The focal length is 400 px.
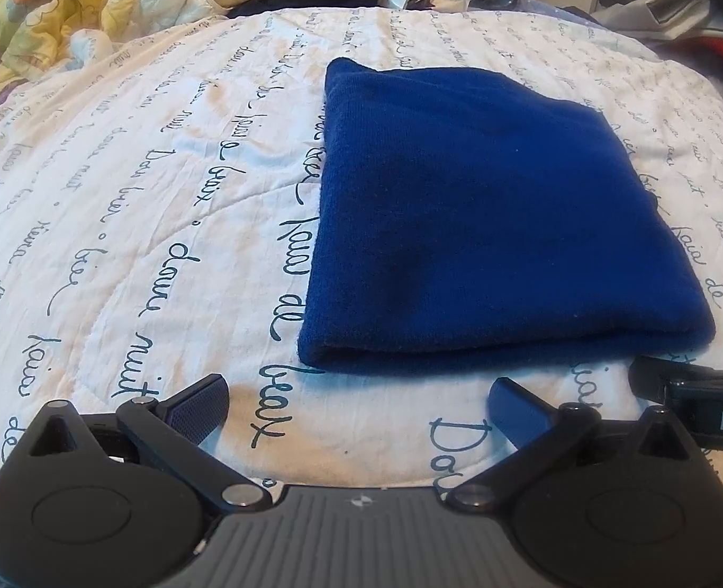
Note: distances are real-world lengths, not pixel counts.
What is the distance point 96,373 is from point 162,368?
0.036m

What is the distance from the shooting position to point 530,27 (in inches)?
21.43

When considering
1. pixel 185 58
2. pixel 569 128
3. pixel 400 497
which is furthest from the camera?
pixel 185 58

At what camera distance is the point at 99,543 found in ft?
0.132

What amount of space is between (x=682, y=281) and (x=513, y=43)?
0.475m

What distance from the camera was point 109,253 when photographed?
0.636ft

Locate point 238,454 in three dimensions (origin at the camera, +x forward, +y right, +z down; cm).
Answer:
(13.3, -4.5, 6.0)

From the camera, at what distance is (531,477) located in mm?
65

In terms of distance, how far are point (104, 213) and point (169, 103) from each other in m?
0.165

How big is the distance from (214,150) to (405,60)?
246 millimetres

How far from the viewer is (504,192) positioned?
0.181m

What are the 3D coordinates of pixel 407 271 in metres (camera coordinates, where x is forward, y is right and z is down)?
(0.155, 0.018, -0.009)

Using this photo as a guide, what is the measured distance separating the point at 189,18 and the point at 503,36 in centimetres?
56.1

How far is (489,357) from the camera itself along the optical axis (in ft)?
0.514

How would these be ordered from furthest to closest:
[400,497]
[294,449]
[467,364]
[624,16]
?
[624,16], [467,364], [294,449], [400,497]

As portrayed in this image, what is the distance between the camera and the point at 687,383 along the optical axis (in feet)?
0.356

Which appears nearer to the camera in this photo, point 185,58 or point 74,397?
point 74,397

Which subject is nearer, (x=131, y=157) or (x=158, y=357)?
(x=158, y=357)

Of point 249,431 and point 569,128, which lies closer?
point 249,431

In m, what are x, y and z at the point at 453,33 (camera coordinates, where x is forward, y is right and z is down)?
(0.467, 0.134, -0.375)

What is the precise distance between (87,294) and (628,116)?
51.0 cm

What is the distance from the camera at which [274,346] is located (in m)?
0.161

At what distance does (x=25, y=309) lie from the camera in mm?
168
